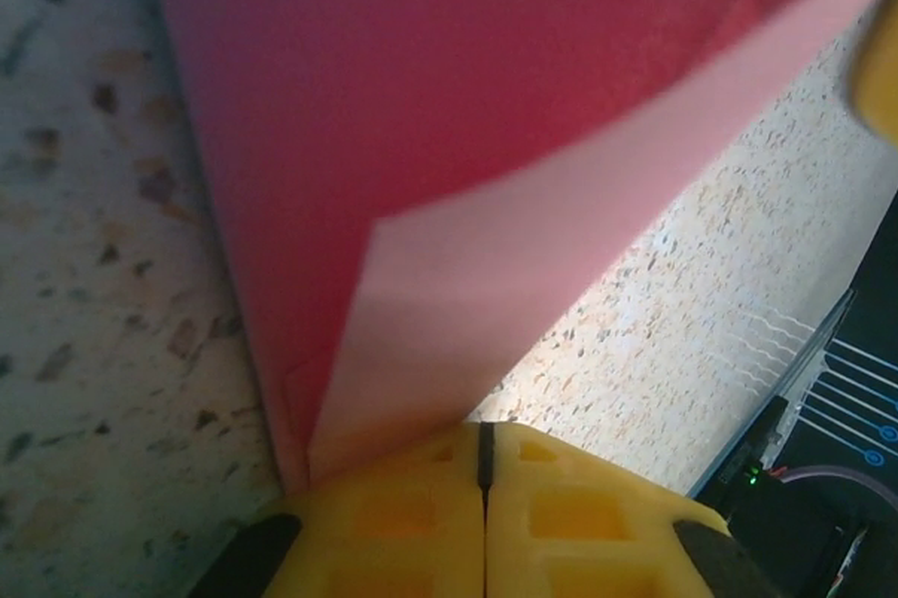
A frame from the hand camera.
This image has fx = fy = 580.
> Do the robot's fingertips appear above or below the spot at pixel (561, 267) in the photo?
below
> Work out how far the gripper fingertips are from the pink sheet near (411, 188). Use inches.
2.4
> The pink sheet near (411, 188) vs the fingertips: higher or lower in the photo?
higher
